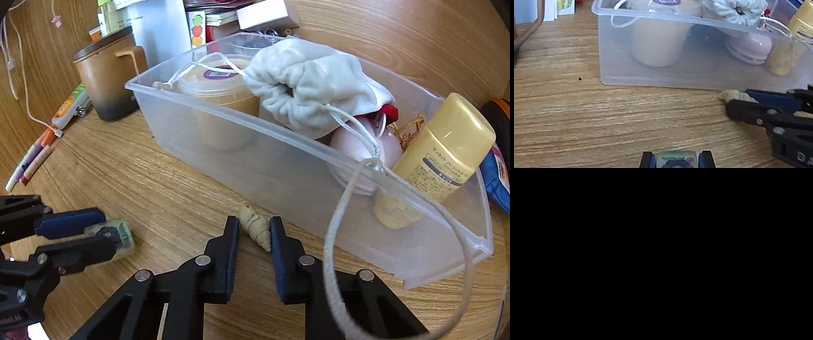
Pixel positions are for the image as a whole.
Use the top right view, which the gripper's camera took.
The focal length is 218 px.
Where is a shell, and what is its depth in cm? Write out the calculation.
Location: (731, 95)
Edges: (718, 96), (749, 96)
Size in the image = 749 − 718 = 31 px
True size ≈ 3.0 cm
Distance from the camera = focal length × true size / size in the image = 218 × 3.0 / 31 = 21.1 cm
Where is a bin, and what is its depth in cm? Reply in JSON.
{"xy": [678, 72], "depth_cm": 18.6}
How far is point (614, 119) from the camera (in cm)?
16.4
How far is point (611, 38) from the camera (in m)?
0.146
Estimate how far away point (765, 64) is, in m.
0.191
